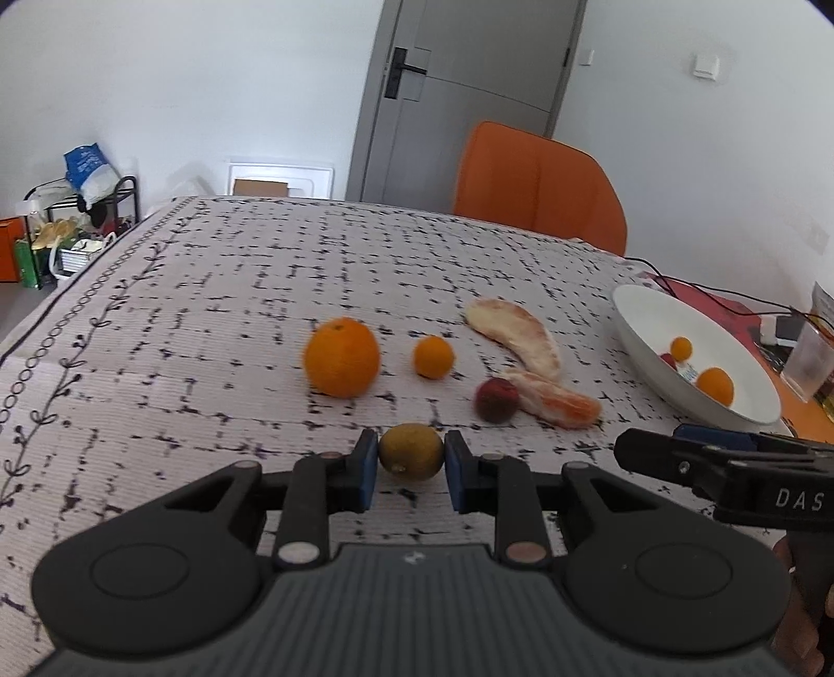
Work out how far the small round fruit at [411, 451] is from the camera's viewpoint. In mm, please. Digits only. 131
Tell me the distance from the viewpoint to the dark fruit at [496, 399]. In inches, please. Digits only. 8.2
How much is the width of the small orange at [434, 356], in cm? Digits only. 2.5
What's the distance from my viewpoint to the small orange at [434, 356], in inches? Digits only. 8.9
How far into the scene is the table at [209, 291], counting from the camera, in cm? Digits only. 25.2
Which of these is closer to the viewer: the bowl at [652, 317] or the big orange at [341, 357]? big orange
